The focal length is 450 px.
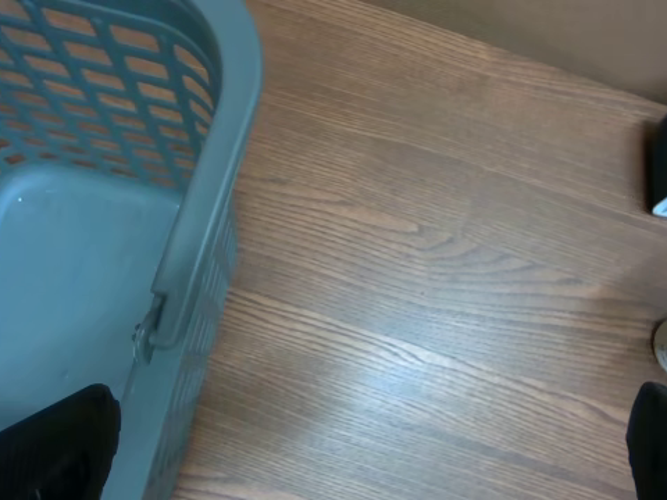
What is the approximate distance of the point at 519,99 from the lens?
0.523 metres

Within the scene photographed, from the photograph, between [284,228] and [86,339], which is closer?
[86,339]

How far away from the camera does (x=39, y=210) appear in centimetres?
43.1

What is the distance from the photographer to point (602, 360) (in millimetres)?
452

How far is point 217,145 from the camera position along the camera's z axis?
18.5cm

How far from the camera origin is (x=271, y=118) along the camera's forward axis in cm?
49.9

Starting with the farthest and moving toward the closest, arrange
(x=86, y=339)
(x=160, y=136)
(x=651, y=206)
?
(x=651, y=206)
(x=86, y=339)
(x=160, y=136)

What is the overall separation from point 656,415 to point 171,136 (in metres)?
0.337

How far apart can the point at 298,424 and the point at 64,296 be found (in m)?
0.240

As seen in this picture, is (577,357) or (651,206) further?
(651,206)

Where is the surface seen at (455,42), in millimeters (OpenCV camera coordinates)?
(148, -252, 538)

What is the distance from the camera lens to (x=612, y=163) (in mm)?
509

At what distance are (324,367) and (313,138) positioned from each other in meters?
0.243

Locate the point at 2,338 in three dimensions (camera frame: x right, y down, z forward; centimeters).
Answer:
(-28.6, 7.6, 40.4)

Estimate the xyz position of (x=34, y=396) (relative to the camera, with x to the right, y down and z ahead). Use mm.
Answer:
(-253, 124, 393)

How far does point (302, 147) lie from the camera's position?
492 millimetres

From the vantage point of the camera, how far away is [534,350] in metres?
0.451

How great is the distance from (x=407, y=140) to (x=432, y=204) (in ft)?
0.259

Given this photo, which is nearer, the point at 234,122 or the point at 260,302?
the point at 234,122

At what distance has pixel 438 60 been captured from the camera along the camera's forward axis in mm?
529

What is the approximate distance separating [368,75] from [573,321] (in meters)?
0.353

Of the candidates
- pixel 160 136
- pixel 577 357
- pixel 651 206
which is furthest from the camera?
pixel 651 206

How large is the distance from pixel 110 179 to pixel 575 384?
0.500 meters
